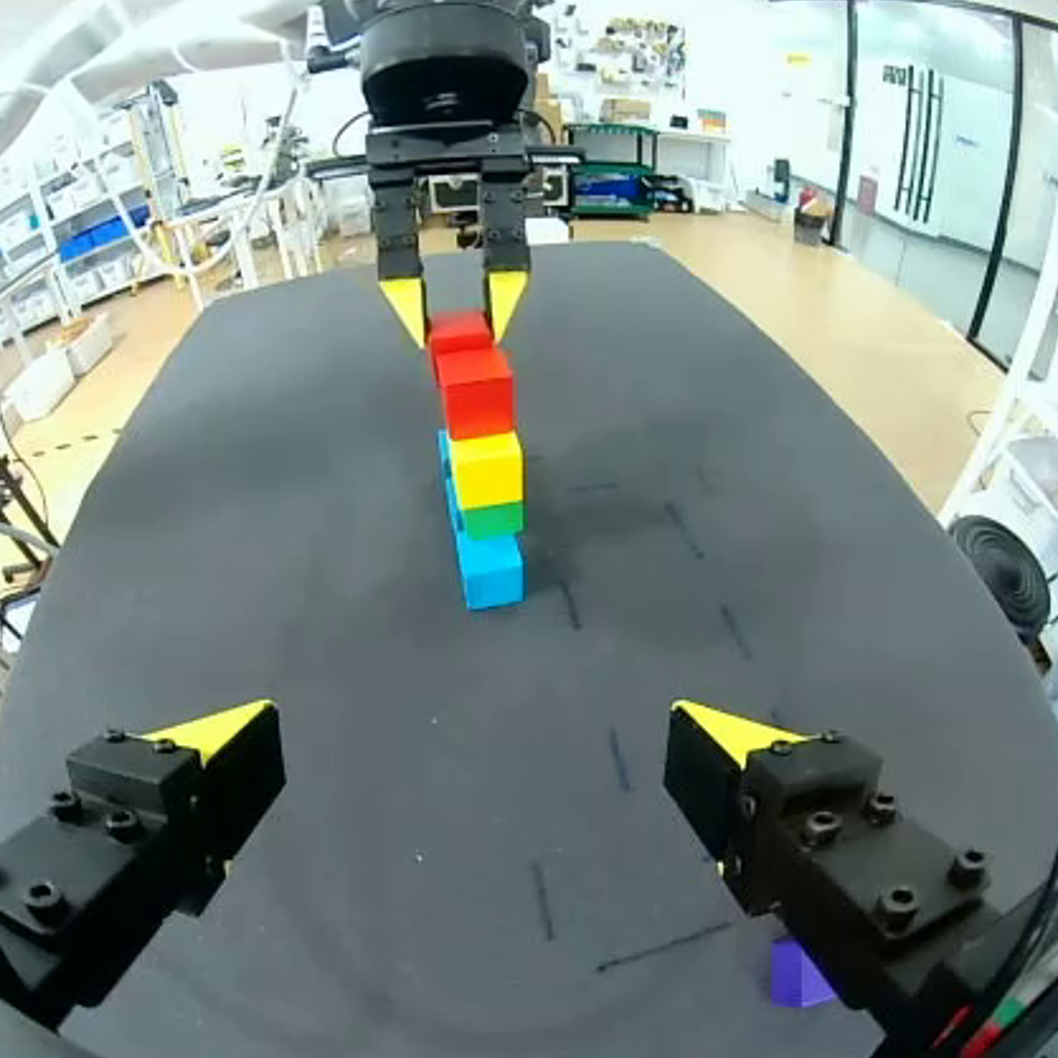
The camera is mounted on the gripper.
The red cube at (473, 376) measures 30 mm across.
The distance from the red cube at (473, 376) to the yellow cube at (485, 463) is 38 mm.
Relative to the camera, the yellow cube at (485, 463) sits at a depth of 234 mm.
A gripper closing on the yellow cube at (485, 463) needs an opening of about 29 mm.
